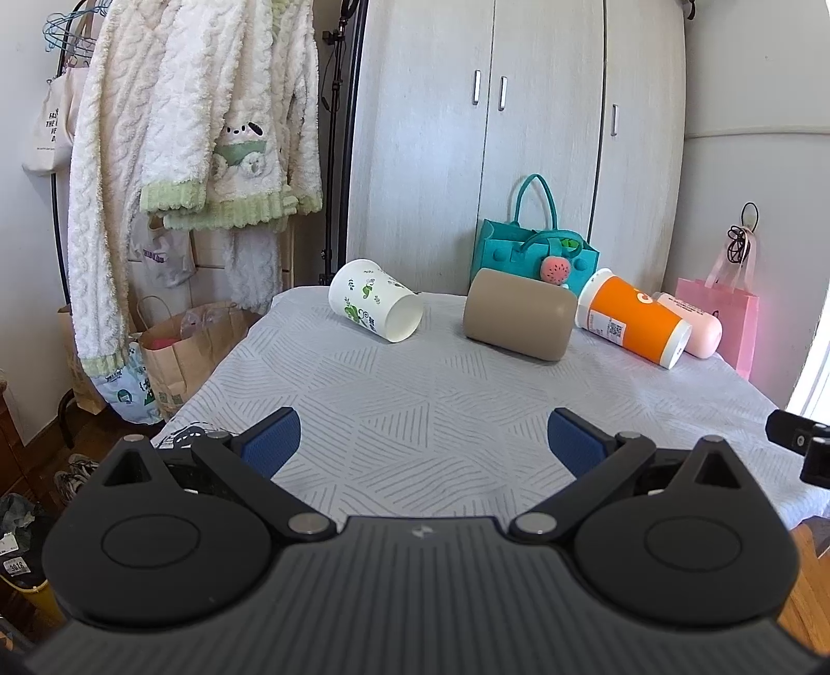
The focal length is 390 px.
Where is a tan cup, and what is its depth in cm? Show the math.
Pixel: (514, 312)
Edge pixels: (467, 298), (572, 329)
Span in the image = √((572 - 467)² + (329 - 298)²) = 109 px
Actual span ≈ 10.7 cm
Distance = focal length · actual span / span in the image = 390 · 10.7 / 109 = 38.3 cm
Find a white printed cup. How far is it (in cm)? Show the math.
Pixel: (364, 294)
Edge pixels: (334, 277), (419, 321)
Span in the image = √((419 - 334)² + (321 - 277)²) = 96 px
Actual span ≈ 10.0 cm
Distance = focal length · actual span / span in the image = 390 · 10.0 / 96 = 40.6 cm
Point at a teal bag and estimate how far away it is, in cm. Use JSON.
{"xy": [506, 247], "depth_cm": 84.5}
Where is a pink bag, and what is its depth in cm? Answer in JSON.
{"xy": [733, 306], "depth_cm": 73.9}
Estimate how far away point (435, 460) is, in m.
0.23
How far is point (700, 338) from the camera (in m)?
0.41
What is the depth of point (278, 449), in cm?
12.0
